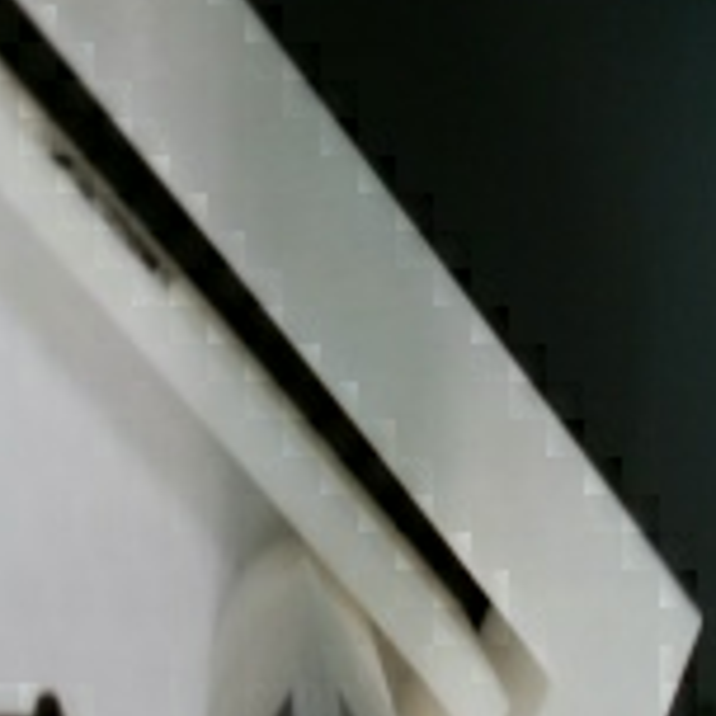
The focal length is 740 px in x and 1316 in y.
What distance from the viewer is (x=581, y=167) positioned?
0.494 ft

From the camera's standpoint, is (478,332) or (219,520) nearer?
(478,332)

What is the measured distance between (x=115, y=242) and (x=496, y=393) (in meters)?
0.061

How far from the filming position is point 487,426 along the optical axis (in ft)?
0.396

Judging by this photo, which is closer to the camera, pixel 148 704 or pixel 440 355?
pixel 440 355

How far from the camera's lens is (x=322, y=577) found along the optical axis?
4.91 inches

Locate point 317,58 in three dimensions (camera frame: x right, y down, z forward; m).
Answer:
(-0.008, -0.032, 0.141)

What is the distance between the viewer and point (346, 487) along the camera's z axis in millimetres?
121

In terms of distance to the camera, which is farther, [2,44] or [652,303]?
[652,303]

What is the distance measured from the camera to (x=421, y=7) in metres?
0.144

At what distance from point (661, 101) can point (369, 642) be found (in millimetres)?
85

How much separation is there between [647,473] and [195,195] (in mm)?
99

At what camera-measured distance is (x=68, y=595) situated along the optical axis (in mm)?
138

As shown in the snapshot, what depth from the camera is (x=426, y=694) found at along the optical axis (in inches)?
5.03

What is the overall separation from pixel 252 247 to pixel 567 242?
0.069 m

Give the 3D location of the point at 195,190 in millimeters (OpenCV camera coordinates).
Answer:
(-25, -14, 112)

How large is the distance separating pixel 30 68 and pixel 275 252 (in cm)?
4.9

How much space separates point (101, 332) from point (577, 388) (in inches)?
3.68

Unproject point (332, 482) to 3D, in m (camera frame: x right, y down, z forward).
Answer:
(-0.004, 0.011, 0.120)

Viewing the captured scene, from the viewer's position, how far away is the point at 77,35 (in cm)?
10.8

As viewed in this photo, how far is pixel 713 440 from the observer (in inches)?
6.24
